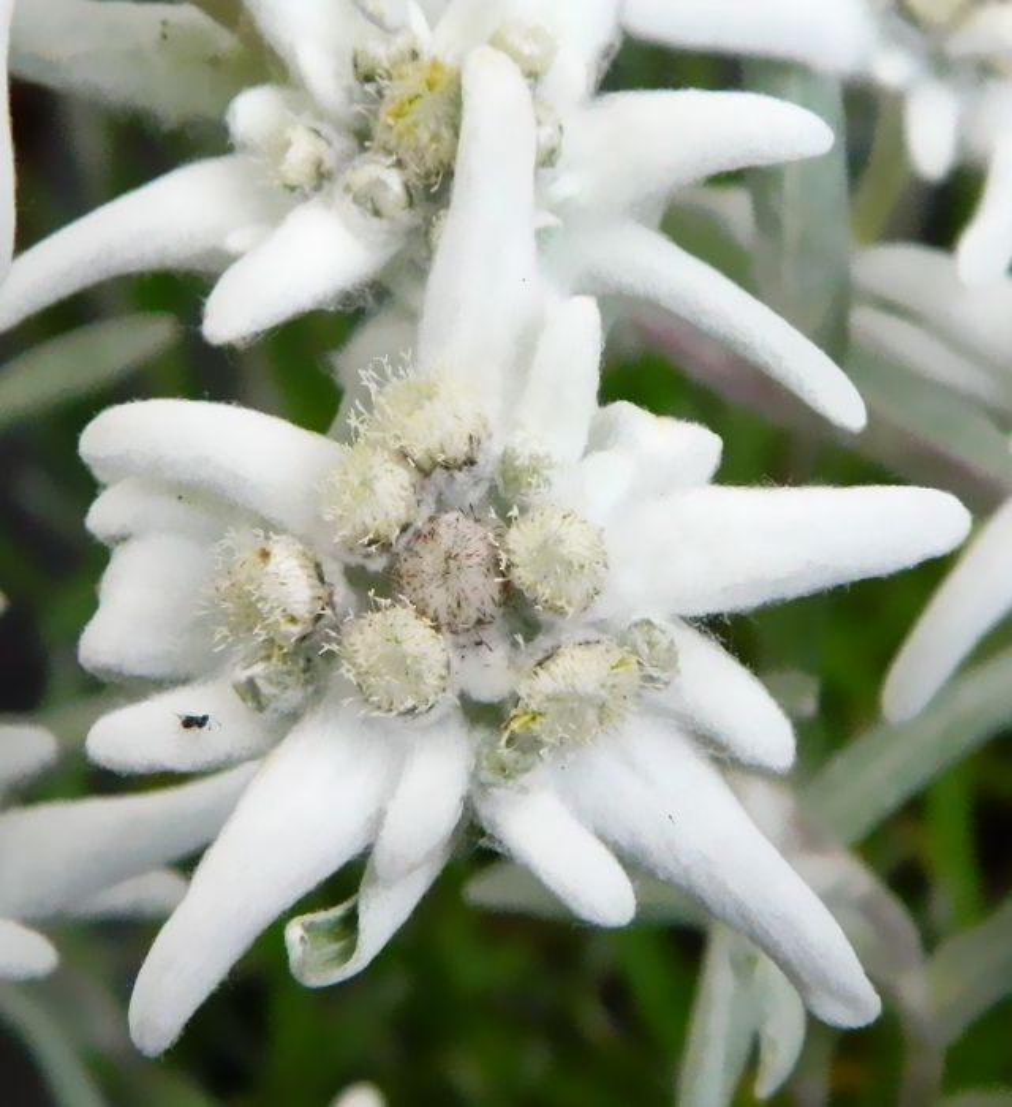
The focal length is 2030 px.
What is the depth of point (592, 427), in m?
0.109
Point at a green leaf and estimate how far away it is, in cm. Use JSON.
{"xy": [804, 214], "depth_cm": 13.3}
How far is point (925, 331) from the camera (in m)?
0.143
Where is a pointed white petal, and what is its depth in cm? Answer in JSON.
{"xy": [486, 241], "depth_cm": 10.7}
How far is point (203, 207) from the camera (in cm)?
11.8
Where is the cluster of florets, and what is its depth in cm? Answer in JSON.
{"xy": [440, 587], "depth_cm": 10.1}
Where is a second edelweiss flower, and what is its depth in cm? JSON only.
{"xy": [467, 639], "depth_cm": 10.2}
